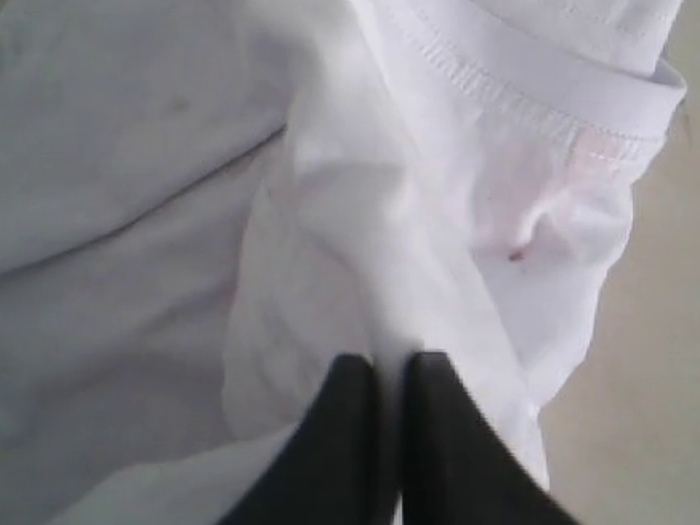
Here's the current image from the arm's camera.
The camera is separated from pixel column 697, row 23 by 10 inches.
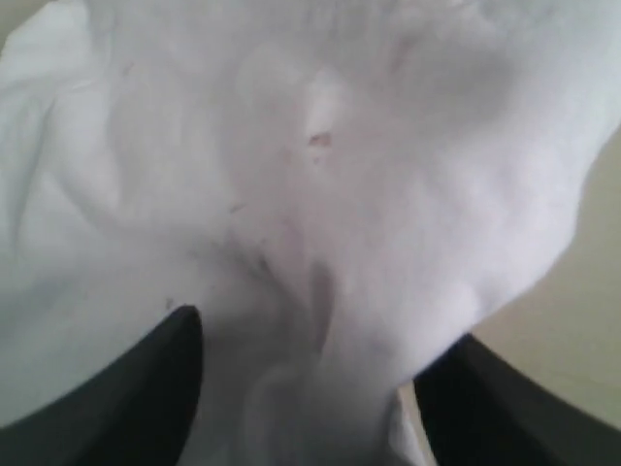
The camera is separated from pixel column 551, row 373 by 5 inches.
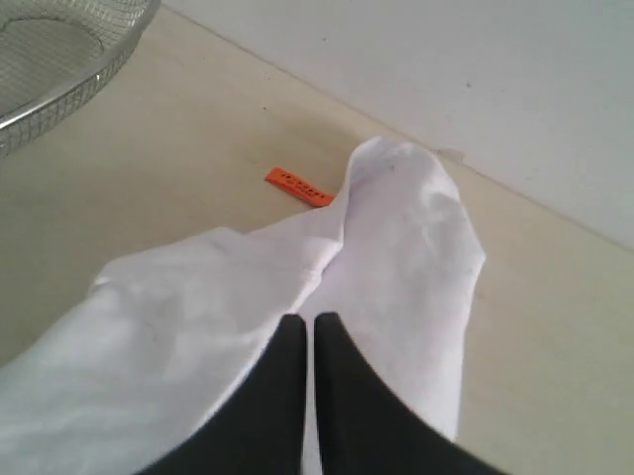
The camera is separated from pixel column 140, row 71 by 16 inches.
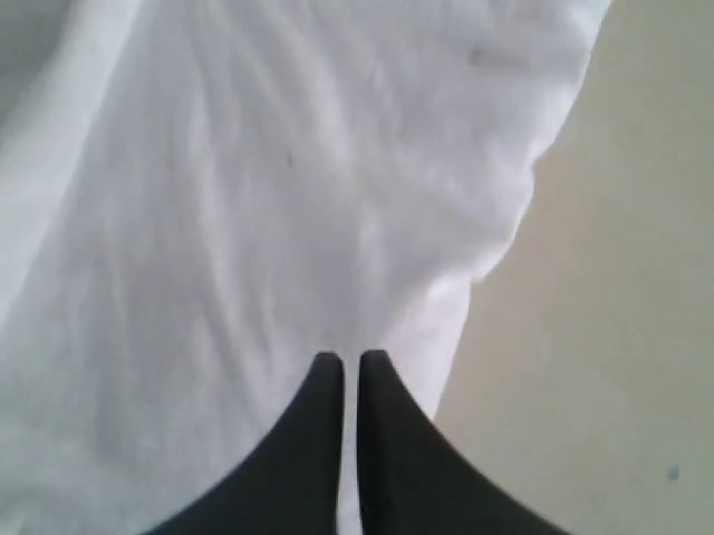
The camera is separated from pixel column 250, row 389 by 9 inches.
